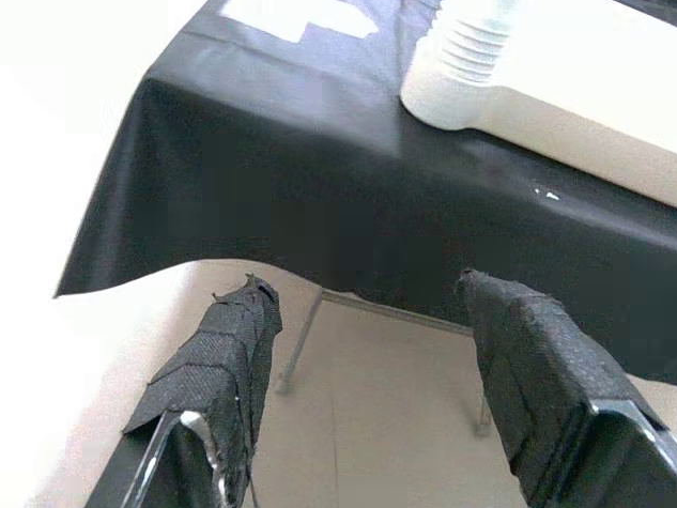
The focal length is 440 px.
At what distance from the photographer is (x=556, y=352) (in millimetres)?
67

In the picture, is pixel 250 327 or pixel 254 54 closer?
pixel 250 327

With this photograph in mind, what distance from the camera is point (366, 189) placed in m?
0.300

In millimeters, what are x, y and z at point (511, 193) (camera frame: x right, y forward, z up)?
(119, 297, 42)

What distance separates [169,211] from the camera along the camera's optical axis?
0.329 metres

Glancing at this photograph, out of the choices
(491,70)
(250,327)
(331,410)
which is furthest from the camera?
(331,410)

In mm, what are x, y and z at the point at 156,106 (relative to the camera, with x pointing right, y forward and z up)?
(-120, 287, 97)

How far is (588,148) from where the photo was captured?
0.316 meters

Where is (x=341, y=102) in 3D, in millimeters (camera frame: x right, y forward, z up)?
(3, 321, 113)

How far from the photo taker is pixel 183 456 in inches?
2.39

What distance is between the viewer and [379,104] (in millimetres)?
328

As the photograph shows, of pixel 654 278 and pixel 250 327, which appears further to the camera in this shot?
pixel 654 278

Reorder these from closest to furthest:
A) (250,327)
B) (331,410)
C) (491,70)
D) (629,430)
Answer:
(629,430)
(250,327)
(491,70)
(331,410)

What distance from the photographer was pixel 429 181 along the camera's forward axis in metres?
0.293

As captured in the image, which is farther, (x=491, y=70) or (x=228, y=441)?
(x=491, y=70)

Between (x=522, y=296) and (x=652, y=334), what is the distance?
0.348 m

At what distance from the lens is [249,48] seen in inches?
13.12

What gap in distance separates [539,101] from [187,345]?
0.995 feet

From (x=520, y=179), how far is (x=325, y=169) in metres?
0.139

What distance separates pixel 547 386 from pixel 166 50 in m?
0.320

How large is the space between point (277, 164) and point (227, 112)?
0.153 ft

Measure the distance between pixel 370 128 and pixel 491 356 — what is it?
0.807ft

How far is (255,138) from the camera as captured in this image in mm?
295
